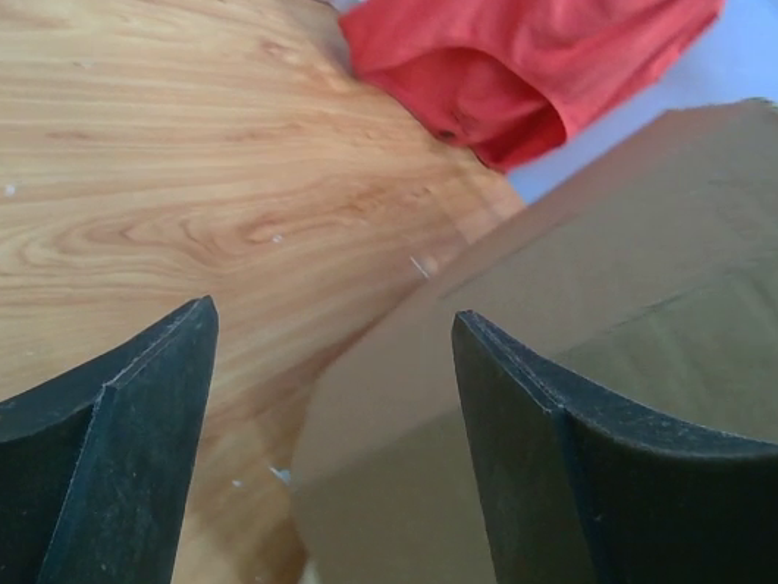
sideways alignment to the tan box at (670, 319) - 9.1cm to the right
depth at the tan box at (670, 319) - 15.3cm
